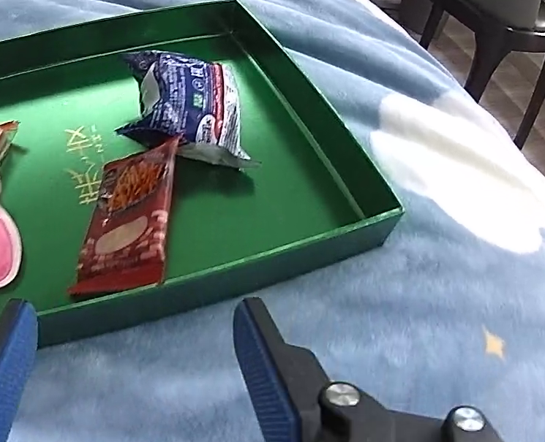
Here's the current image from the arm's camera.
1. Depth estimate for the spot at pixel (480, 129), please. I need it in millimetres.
The spot at pixel (480, 129) sits about 342 mm away.
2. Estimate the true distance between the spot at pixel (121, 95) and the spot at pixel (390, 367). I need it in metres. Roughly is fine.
Roughly 0.24 m.
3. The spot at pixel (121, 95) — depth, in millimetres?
288 mm, roughly.
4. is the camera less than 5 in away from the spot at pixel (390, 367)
no
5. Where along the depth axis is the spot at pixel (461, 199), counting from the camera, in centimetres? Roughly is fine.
I'd estimate 29 cm.
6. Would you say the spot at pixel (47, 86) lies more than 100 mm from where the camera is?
yes
